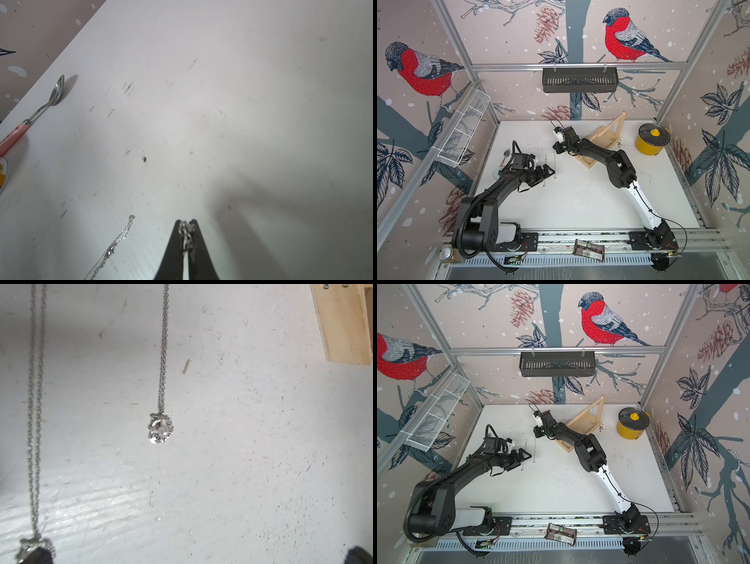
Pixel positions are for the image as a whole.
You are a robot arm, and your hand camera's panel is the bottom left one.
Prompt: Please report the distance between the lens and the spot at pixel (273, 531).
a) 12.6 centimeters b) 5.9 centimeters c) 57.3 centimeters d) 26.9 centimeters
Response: d

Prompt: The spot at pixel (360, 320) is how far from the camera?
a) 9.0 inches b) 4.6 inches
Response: a

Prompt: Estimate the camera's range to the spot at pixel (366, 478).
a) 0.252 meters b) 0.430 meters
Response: b

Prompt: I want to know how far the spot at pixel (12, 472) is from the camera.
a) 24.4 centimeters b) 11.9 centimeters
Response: b

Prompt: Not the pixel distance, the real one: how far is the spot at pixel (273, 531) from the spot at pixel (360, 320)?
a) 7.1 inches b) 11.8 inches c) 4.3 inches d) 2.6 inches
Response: a

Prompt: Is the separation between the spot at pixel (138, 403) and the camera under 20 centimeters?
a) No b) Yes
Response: b

